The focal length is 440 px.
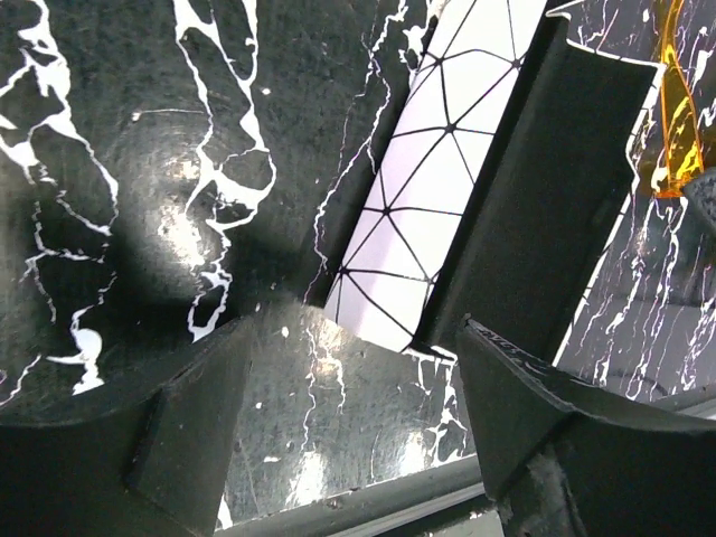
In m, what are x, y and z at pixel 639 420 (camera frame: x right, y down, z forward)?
(0.044, 0.023, 0.068)

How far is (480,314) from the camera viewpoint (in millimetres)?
168

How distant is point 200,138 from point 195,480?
9.5 cm

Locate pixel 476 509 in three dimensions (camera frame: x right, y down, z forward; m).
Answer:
(0.072, 0.146, 0.266)

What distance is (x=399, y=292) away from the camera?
0.150 meters

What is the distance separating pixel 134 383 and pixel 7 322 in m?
0.057

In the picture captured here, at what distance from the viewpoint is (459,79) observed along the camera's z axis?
0.153m

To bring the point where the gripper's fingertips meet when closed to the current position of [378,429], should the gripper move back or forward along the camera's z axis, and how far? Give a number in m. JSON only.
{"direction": "forward", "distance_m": 0.053}

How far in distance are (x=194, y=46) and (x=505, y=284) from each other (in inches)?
5.25

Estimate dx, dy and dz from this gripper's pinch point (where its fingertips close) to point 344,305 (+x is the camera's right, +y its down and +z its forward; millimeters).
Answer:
(-4, -7, 10)

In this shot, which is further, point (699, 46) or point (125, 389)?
point (699, 46)

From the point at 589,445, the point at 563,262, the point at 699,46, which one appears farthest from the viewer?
the point at 699,46

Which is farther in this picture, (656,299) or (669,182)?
(656,299)

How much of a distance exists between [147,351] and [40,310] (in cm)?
3.1

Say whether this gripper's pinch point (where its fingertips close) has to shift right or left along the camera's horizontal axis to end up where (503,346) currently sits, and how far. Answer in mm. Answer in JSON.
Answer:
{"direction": "right", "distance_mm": 41}

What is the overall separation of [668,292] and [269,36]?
354mm

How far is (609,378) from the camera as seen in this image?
1.053ft

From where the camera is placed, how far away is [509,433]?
0.101 meters

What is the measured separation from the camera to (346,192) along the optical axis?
0.163 meters

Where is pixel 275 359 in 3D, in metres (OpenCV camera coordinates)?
(-0.032, 0.033, 0.164)

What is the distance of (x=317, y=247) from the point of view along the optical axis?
6.38 inches

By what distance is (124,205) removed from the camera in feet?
0.409

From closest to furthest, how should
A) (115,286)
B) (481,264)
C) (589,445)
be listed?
(589,445) < (115,286) < (481,264)

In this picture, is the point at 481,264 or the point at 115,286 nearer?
the point at 115,286

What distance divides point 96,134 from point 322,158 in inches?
2.73

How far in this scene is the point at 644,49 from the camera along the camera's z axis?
0.246 meters

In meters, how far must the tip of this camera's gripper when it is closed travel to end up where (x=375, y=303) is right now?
0.011
